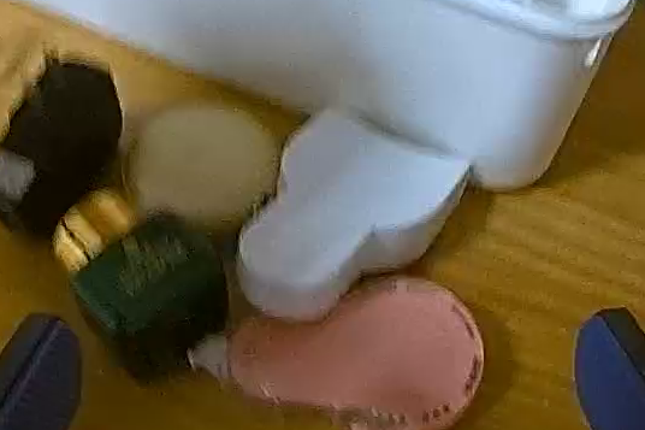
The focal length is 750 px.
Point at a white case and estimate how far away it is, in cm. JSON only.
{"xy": [351, 216], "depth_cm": 21.3}
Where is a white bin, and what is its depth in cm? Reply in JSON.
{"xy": [273, 5], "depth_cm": 23.6}
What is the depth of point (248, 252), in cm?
19.7
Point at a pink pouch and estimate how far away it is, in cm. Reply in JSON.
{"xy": [364, 372], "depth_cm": 18.9}
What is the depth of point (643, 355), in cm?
9.5
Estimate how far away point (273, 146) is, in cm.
24.7
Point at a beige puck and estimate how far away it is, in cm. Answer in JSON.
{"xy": [201, 164], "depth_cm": 24.0}
